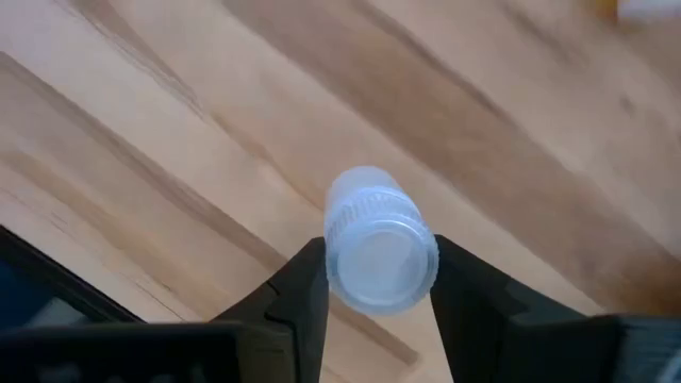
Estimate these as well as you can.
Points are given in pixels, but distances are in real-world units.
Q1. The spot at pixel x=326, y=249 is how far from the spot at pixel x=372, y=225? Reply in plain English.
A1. Estimated: 0.6 in.

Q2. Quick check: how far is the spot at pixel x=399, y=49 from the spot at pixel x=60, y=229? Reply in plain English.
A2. Around 8.6 in.

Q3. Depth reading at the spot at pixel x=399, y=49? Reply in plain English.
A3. Close to 6.5 in.

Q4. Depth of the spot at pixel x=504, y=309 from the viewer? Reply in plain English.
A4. About 2.4 in.

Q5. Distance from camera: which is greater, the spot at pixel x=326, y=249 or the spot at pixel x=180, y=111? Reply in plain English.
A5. The more distant is the spot at pixel x=180, y=111.

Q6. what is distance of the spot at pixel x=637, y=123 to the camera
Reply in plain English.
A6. That's 6.5 in.

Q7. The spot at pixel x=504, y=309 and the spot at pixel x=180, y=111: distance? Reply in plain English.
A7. 7.0 in

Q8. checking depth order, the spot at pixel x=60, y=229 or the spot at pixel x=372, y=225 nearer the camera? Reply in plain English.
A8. The spot at pixel x=372, y=225 sits closer.

